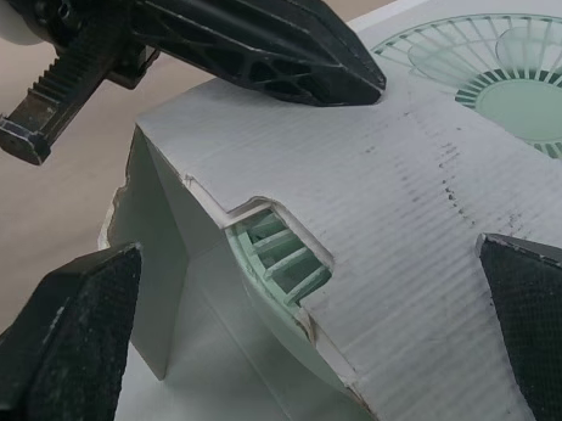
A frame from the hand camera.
| depth at the spot at pixel (x=439, y=397) | 0.09 metres |
| distance camera to the green fan at (x=279, y=258) | 0.12 metres |
| the spot at pixel (x=438, y=24) depth (from camera) | 0.18 metres |
| distance the spot at pixel (x=511, y=361) to the green fan at (x=279, y=258) | 0.06 metres |
| the spot at pixel (x=426, y=183) depth | 0.12 metres |
| camera proximity the spot at pixel (x=337, y=112) vs the spot at pixel (x=381, y=270) | The spot at pixel (x=381, y=270) |
